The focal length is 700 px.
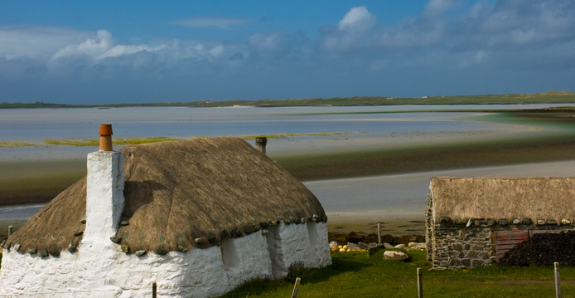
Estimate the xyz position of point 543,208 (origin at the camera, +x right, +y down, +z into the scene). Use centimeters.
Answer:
(908, 212, 2437)

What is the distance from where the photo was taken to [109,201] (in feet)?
64.1

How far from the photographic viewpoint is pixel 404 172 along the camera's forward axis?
5303 cm

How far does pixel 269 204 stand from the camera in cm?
2383

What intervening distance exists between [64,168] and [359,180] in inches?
912

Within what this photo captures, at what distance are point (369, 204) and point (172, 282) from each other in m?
22.7

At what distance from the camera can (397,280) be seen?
22602mm

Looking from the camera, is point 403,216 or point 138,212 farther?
point 403,216

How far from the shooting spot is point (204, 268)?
1972 centimetres

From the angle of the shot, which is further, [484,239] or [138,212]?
[484,239]

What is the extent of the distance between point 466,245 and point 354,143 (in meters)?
54.0

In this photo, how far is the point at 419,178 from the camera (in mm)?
49510

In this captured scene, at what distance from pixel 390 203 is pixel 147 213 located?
22.8 meters

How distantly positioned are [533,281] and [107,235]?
12922mm

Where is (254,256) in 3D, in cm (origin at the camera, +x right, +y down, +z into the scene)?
(-103, 340, 2207)

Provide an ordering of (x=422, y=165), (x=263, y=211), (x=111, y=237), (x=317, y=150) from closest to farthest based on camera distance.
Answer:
(x=111, y=237) < (x=263, y=211) < (x=422, y=165) < (x=317, y=150)

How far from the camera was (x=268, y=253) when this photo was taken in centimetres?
2279

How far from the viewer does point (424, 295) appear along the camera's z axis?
19.2 metres

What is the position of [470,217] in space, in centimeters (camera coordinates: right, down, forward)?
(641, 242, 2423)

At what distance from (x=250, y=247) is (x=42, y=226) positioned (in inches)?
245

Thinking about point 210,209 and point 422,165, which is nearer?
point 210,209

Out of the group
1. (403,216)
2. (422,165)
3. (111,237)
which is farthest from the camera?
(422,165)

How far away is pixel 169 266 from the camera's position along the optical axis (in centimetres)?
1920
